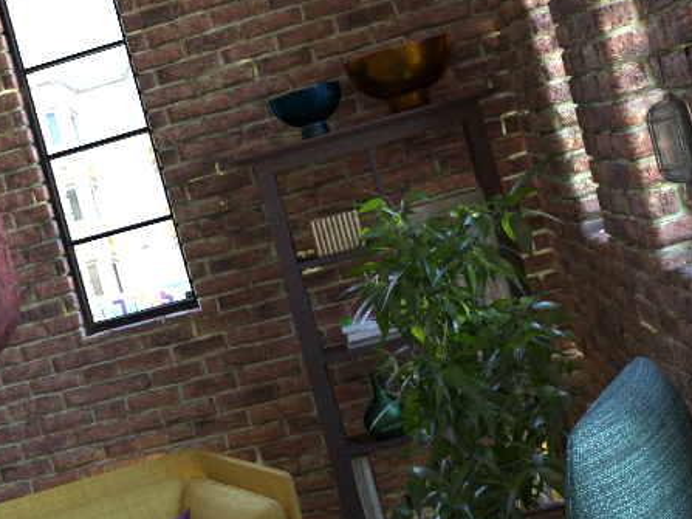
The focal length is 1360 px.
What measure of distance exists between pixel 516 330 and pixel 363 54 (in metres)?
1.21

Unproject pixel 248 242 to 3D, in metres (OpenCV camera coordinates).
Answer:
(-0.32, -0.06, 4.57)

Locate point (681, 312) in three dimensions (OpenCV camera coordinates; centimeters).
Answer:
(64, 10, 284)

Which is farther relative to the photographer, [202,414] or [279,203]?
[202,414]

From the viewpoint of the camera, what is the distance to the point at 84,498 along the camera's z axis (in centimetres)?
453

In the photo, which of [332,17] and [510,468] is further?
[332,17]

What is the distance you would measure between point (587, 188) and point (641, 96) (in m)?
0.95

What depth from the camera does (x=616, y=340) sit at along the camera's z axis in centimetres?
375

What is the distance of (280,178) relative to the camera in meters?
4.55

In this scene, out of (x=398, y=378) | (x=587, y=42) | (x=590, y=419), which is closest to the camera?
(x=590, y=419)

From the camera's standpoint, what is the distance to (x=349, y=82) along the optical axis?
4526 mm

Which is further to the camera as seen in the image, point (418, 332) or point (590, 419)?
point (418, 332)

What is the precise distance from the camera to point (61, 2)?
462 centimetres

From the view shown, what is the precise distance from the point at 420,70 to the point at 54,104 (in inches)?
51.3

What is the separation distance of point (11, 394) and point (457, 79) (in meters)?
1.82

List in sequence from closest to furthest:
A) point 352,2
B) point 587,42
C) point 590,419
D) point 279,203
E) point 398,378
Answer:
point 590,419 → point 587,42 → point 398,378 → point 279,203 → point 352,2

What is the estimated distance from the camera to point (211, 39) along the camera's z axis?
14.8ft

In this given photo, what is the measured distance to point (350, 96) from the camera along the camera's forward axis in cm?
454

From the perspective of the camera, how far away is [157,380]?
4610mm

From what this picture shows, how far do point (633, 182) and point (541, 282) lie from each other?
1637mm

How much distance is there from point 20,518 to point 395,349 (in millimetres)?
1368

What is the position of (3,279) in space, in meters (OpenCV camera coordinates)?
(-1.15, 0.07, 4.53)

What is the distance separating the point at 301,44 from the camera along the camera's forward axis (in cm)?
452
